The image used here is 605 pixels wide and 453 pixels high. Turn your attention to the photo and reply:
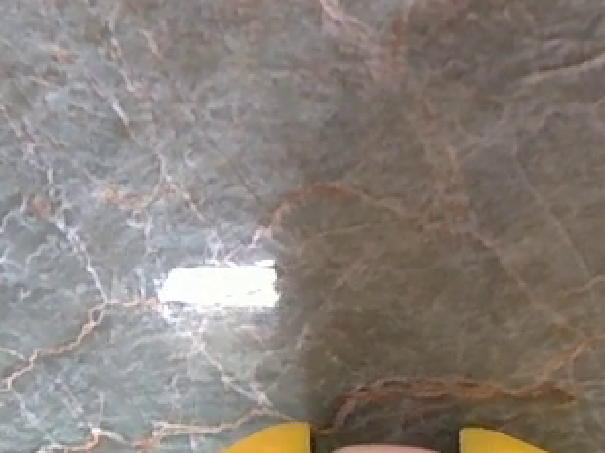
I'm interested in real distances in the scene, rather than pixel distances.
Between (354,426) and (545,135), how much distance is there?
1.75 inches

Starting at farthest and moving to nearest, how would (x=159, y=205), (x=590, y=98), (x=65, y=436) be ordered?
(x=65, y=436)
(x=159, y=205)
(x=590, y=98)

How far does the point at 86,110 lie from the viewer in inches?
3.37

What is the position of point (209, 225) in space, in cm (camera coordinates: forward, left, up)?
(8.8, 1.0, 0.0)

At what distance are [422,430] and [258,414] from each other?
0.069 feet

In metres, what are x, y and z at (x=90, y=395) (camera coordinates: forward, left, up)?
(0.106, 0.028, -0.022)

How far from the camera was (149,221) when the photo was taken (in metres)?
0.090

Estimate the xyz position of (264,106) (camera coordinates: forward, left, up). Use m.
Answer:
(0.079, 0.004, 0.012)

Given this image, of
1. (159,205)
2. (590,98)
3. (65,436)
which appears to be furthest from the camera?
(65,436)

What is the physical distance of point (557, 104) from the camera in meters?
0.070

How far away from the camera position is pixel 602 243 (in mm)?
75

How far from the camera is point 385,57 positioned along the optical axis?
0.073 meters

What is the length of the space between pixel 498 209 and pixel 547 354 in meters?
0.018

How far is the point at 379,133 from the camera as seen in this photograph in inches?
3.02

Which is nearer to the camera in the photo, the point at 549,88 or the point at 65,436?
the point at 549,88

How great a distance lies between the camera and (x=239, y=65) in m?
0.078

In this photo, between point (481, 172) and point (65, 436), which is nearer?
point (481, 172)

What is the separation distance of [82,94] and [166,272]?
23 millimetres

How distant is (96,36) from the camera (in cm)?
8.1

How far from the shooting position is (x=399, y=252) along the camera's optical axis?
0.270ft

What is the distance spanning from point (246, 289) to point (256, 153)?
18mm

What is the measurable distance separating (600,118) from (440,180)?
0.017 m
